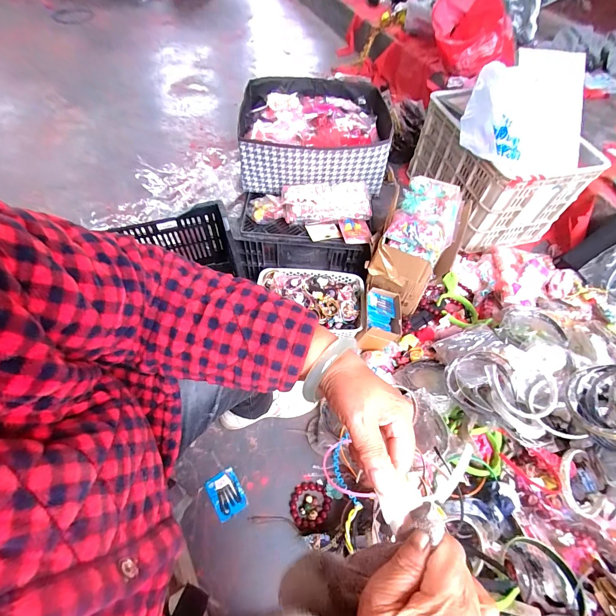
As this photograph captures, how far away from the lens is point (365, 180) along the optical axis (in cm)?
89.3

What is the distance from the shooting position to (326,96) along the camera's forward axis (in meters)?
1.007

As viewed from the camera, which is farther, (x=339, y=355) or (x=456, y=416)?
(x=456, y=416)

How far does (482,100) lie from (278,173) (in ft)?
1.793

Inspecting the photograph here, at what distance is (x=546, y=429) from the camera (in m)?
0.682

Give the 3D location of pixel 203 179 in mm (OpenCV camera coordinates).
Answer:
(-376, -463, 1142)

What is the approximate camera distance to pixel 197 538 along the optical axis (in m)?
0.652

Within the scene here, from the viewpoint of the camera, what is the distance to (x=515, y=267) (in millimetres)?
955

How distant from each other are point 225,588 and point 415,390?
0.553 m

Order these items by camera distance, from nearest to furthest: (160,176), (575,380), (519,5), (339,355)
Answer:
(339,355) < (575,380) < (160,176) < (519,5)

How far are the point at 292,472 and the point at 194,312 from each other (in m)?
0.573

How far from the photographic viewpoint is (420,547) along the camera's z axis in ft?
0.739

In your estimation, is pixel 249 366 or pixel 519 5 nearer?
pixel 249 366

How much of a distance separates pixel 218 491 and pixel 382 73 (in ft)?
7.426

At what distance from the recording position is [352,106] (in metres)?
0.983

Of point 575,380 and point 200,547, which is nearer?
point 200,547

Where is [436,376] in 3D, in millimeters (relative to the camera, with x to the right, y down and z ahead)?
(326, 172, 804)

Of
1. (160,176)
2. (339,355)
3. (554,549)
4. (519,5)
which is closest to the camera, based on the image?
(339,355)

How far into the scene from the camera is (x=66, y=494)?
171mm

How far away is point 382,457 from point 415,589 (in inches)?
3.18

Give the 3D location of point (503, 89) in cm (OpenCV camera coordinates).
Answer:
(47.4, -52.9, 76.7)

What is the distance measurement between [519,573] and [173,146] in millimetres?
1824

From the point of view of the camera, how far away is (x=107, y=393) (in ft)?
0.837
